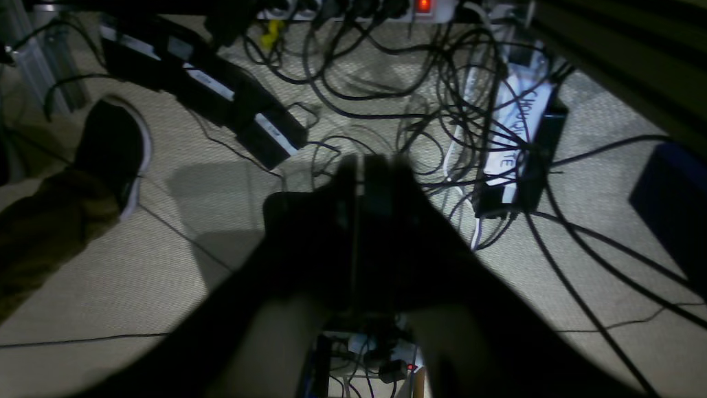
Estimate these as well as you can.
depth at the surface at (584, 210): 36 inches.
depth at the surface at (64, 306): 50 inches.
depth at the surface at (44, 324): 54 inches.
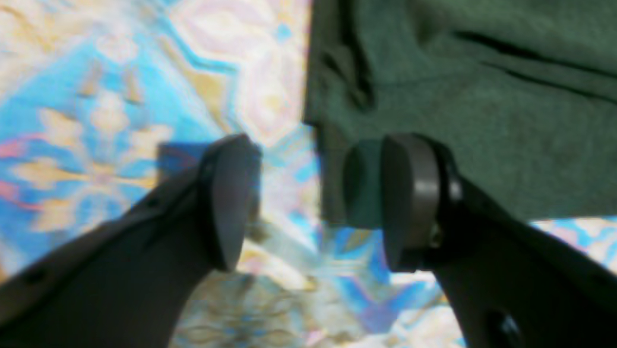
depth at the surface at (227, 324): 6 inches.
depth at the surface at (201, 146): 5 inches.
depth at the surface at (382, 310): 6 inches.
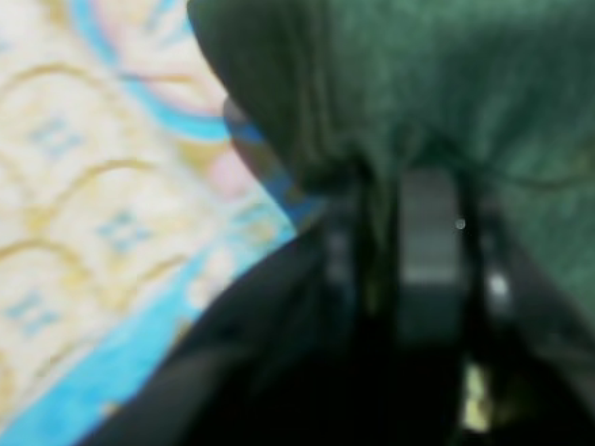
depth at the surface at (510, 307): 3 inches.
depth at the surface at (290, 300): 4 inches.
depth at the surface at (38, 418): 7 inches.
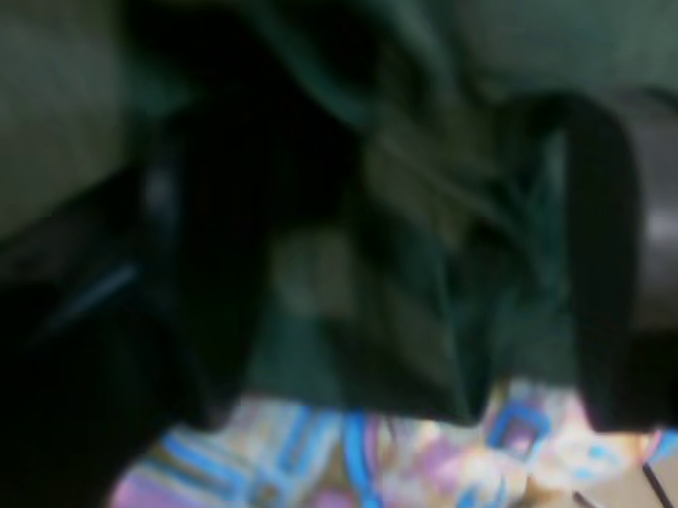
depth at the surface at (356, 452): 8 inches.
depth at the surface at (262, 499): 8 inches.
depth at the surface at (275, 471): 8 inches.
